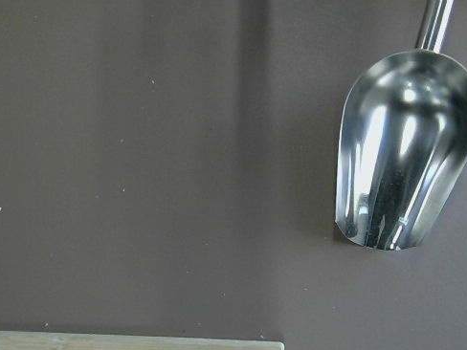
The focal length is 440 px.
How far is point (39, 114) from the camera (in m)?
0.39
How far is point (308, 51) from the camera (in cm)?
36.3
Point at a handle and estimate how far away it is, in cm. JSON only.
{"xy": [437, 14], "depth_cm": 30.7}
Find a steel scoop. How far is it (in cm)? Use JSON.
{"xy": [411, 112], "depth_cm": 32.5}
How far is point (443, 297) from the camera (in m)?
0.35
